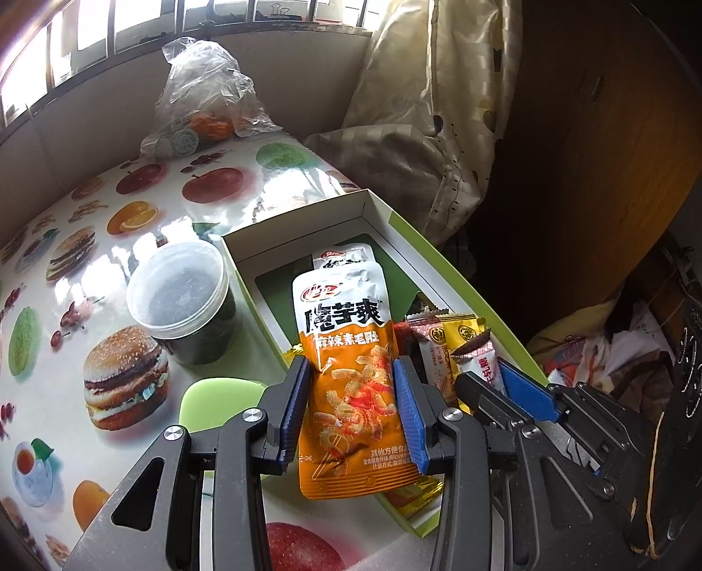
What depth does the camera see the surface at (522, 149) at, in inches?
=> Somewhere near 22.4 inches.
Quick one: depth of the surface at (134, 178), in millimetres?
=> 292 millimetres from the camera.
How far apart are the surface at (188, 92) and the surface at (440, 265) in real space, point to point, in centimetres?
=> Just about 41.1 centimetres.
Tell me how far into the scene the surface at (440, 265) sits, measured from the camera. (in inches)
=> 8.5 inches.
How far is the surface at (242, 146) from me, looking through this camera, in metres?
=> It's about 0.356 metres away.
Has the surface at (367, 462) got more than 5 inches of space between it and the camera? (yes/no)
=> No.
